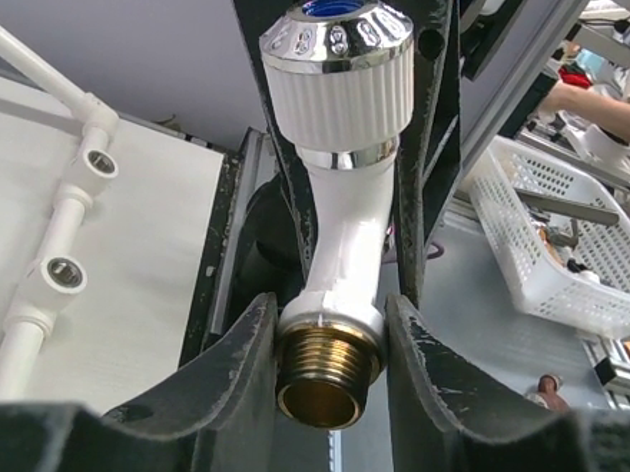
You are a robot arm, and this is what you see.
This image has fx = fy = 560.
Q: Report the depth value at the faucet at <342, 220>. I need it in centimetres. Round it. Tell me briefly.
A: The faucet at <342, 220> sits 16 centimetres from the camera.
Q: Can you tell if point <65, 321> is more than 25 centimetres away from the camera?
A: yes
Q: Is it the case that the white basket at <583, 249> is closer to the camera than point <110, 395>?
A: no
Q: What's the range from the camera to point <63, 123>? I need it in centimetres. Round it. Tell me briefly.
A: Point <63, 123> lies at roughly 66 centimetres from the camera.
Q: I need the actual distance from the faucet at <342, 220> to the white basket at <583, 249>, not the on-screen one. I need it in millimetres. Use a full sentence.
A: A straight line from the faucet at <342, 220> to the white basket at <583, 249> would be 879 millimetres long.
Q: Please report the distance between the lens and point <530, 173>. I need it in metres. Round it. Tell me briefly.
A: Point <530, 173> sits 0.98 metres from the camera.
